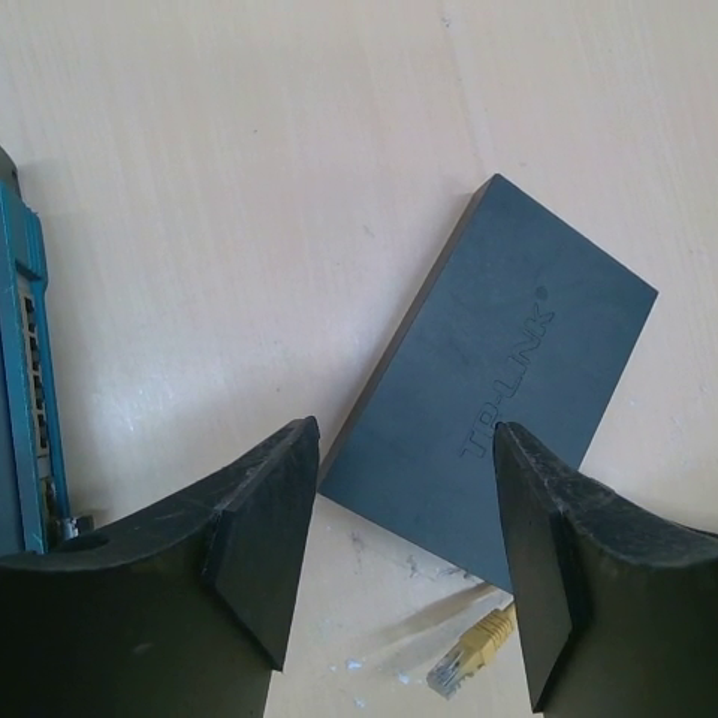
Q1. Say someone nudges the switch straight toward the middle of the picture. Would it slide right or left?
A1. Left.

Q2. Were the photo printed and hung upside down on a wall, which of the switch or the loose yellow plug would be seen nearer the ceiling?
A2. The loose yellow plug.

